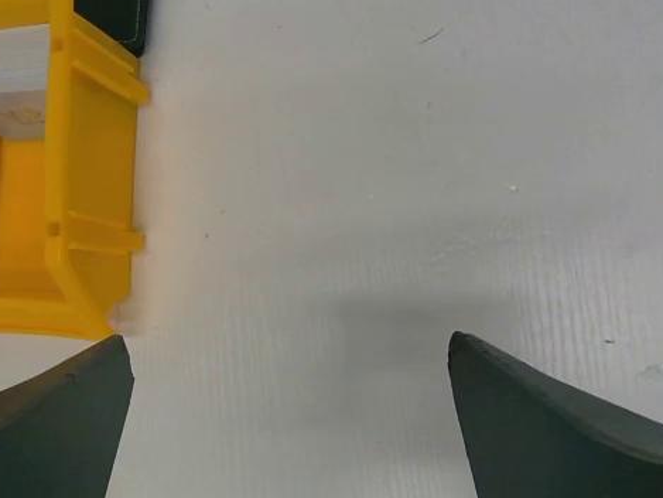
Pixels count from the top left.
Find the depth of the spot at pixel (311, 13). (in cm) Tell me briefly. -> I'd say 31.1 centimeters.
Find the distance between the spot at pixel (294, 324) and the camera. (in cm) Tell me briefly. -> Its depth is about 29.7 centimeters.
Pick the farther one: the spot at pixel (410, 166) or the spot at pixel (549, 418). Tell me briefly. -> The spot at pixel (410, 166) is further away.
